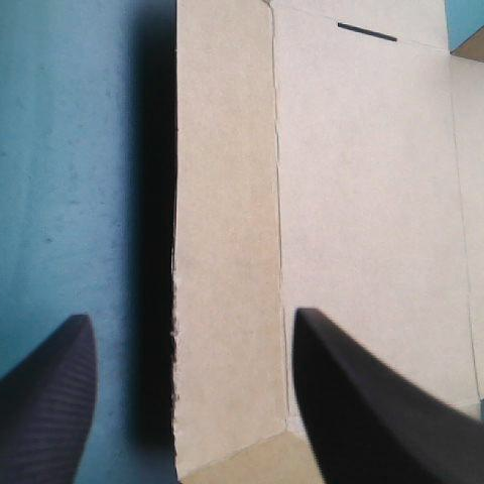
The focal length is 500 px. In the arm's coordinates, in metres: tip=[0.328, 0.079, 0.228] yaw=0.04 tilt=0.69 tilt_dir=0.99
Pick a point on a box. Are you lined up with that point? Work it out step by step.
Box: pixel (354, 201)
Spot straight below the gripper: (62, 330)
Gap right in the picture ≈ 0.206 m
Gap up in the picture ≈ 0.082 m
Picture right, in the arm's axes = (cos(yaw), sin(yaw)) = (cos(0.04), sin(0.04)) = (0.999, 0.040)
Picture up, in the arm's axes = (-sin(yaw), cos(yaw)) = (-0.040, 0.999)
Move = gap right × picture right + gap up × picture up = 0.206 × (0.999, 0.040) + 0.082 × (-0.040, 0.999) = (0.203, 0.090) m
New position = tip + move = (0.328, 0.079) + (0.203, 0.090) = (0.531, 0.169) m
Distance to move = √(0.203² + 0.090²) = 0.222 m
Lined up (within 0.02 m)? 0.222 ≥ 0.02, so no
